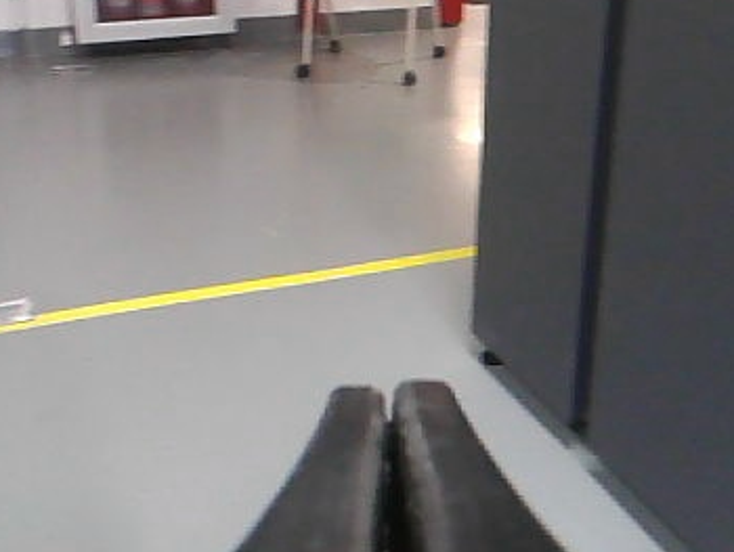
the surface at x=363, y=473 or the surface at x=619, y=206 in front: surface at x=363, y=473
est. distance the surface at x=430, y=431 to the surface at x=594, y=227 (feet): 5.1
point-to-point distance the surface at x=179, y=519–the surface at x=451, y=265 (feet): 3.5
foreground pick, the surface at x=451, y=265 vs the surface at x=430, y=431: surface at x=430, y=431
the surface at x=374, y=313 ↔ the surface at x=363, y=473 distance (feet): 7.2
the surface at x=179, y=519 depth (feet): 5.4
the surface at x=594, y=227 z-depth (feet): 5.3
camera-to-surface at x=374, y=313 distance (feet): 7.5
